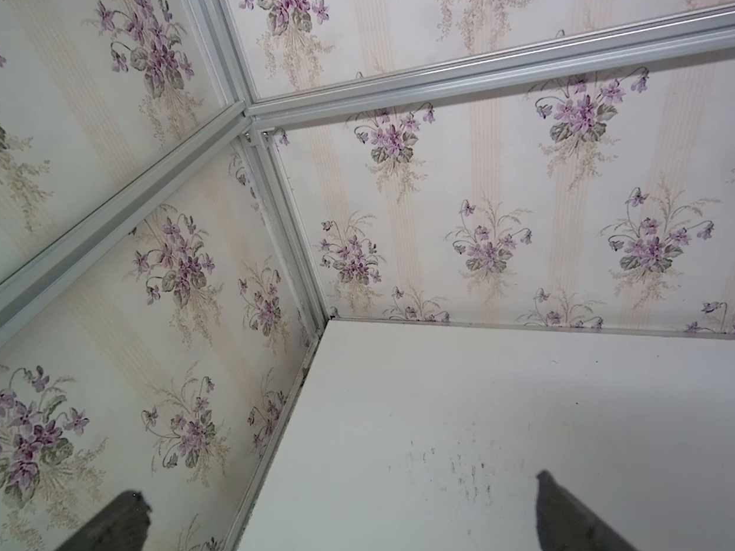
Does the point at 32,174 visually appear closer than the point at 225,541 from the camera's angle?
Yes

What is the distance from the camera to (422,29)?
18.92 inches

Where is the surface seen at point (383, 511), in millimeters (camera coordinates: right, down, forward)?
(18, 275, 488)

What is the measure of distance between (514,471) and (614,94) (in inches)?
17.14

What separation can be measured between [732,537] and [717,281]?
308 millimetres

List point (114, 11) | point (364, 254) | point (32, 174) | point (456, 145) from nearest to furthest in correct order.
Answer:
point (32, 174)
point (114, 11)
point (456, 145)
point (364, 254)

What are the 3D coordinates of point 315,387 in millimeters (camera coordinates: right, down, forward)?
(-90, 176, 655)

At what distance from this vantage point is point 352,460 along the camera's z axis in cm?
54.5

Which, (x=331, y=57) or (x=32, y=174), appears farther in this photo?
(x=331, y=57)

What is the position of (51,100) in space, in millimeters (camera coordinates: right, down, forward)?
(-277, -144, 332)

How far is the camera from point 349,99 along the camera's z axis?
20.63 inches

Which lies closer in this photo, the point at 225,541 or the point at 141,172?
the point at 141,172

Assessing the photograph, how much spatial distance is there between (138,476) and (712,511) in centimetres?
61.1

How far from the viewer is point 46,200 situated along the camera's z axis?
0.33 meters

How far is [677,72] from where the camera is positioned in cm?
45.9

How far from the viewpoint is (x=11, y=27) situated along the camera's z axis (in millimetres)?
303

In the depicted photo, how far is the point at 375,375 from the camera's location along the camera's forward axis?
0.65 metres

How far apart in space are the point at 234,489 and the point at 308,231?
40.3 centimetres

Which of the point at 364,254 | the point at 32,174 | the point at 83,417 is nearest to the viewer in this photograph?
the point at 32,174

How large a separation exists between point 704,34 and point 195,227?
57.7 cm

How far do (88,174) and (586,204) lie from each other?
0.59 m

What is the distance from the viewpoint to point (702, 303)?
0.60 meters

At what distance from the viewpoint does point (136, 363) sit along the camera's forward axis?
0.42 meters
